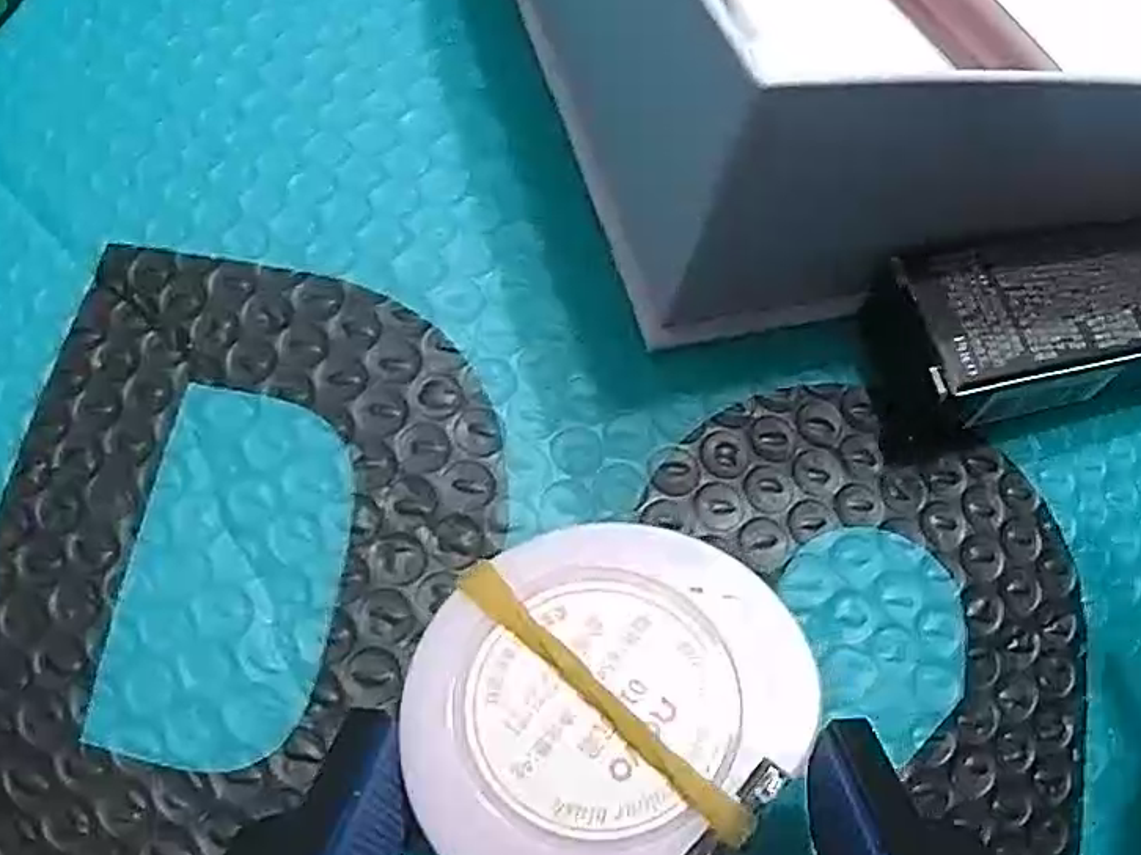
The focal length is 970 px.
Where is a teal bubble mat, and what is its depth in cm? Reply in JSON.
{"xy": [289, 51], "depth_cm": 16.8}
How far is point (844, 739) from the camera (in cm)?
11.1
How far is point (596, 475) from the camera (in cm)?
14.5
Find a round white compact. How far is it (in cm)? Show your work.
Pixel: (612, 758)
Endpoints: (442, 603), (747, 835)
Span in pixels = √((747 − 442)² + (835 − 603)²) = 383 px
Real span ≈ 4.9 cm
Distance from the camera = focal length × real span / span in pixels = 970 × 4.9 / 383 = 12.4 cm
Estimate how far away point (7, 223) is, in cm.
14.7
